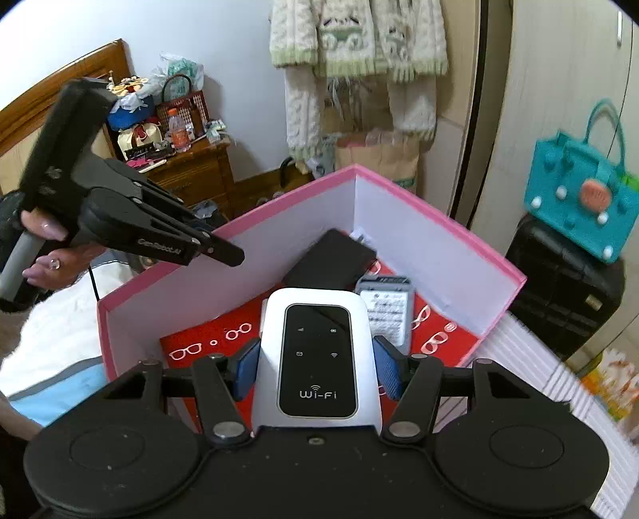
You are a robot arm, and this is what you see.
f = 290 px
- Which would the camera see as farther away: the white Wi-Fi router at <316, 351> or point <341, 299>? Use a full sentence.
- Checking the white Wi-Fi router at <316, 351> against point <341, 299>, the farther from the camera turns out to be point <341, 299>.
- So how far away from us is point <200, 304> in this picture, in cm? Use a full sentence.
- The distance between the lens and point <200, 304> is 27.9 cm.
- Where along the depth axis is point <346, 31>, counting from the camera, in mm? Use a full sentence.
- The distance from the camera to point <346, 31> is 628 mm.
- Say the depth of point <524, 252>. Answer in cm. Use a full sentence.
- In camera coordinates, point <524, 252> has a depth of 62.4 cm.
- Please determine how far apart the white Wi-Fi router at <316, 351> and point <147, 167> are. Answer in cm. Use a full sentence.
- The white Wi-Fi router at <316, 351> and point <147, 167> sit about 110.4 cm from each other.
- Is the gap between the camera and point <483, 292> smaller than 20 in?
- Yep.
